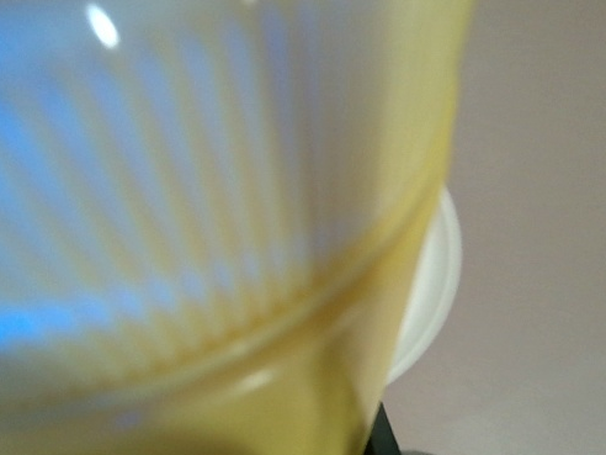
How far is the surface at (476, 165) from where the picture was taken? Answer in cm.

30 cm

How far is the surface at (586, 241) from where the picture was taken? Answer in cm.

33 cm

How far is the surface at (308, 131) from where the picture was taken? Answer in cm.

24 cm

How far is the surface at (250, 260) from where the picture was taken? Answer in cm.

23 cm

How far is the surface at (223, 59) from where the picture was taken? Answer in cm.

23 cm

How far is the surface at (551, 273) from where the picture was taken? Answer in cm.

34 cm

